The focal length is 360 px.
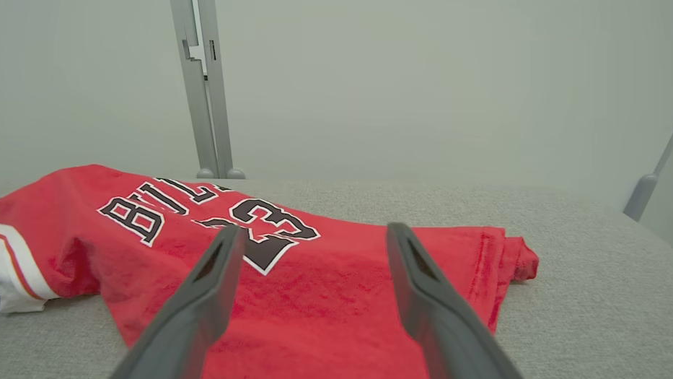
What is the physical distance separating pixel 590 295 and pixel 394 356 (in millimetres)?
184

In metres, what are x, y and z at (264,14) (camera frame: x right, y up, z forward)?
(-0.132, 0.319, 0.653)

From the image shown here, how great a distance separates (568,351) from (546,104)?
644mm

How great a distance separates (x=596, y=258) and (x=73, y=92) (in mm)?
889

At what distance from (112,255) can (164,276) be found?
4.1cm

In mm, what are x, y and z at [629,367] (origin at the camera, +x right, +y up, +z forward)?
(190, -115, 238)

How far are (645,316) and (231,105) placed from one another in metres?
0.686

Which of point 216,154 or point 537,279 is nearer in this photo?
point 537,279

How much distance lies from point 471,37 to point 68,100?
0.810 m

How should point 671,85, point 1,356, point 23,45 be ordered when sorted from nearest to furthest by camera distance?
point 1,356 → point 23,45 → point 671,85

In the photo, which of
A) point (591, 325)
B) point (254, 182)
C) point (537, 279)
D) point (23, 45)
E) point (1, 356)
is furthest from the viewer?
point (23, 45)

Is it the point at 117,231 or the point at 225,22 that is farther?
the point at 225,22

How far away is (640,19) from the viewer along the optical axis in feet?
2.280

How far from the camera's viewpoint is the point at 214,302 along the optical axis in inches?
3.17

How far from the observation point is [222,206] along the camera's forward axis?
304 millimetres

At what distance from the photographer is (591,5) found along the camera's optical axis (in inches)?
26.79

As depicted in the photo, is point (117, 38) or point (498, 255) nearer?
point (498, 255)

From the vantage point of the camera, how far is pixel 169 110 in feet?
2.359

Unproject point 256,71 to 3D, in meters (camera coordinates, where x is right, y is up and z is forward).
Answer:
(-0.157, 0.231, 0.697)

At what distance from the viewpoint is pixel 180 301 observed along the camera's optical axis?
0.076 meters

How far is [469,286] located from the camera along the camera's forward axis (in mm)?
271

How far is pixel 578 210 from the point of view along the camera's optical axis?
0.432 meters

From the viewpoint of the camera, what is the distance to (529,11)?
681 mm
